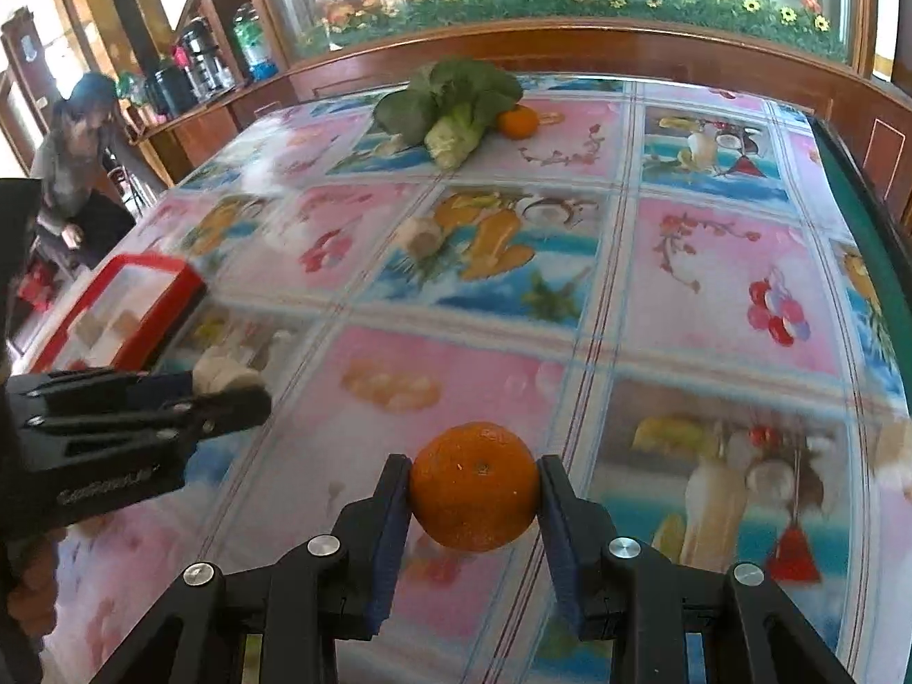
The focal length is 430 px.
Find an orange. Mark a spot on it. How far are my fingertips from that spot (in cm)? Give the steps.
Where the fingertips would meet: at (472, 473), depth: about 12.9 cm
Orange: at (473, 485), depth: about 10.2 cm
Ahead = object depth - fingertip depth = 10.2 - 12.9 = -2.7 cm
Right of the fingertips: about 0.0 cm
Down from the fingertips: about -0.5 cm
Straight-line distance = sqrt(ahead^2 + right^2 + down^2) = sqrt((-2.7)^2 + 0.0^2 + (-0.5)^2) = 2.7 cm
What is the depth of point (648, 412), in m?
0.166
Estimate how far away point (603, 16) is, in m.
0.780
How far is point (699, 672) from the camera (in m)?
0.099
